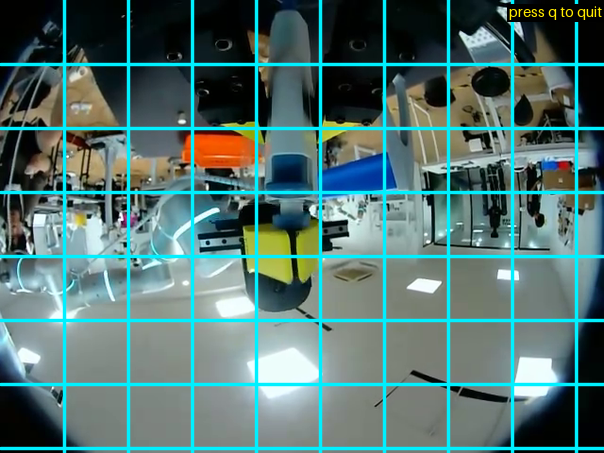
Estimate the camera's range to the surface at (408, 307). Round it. Approximately 2.5 metres.
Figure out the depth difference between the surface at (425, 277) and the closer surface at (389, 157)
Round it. Approximately 3.1 metres.
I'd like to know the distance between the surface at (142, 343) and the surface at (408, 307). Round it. Approximately 3.9 metres.
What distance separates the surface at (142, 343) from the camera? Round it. Approximately 1.7 metres.
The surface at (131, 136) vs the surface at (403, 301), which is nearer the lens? The surface at (131, 136).
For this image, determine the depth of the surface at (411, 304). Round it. Approximately 2.6 metres.
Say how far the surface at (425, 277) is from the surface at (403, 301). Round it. Approximately 1.2 metres.
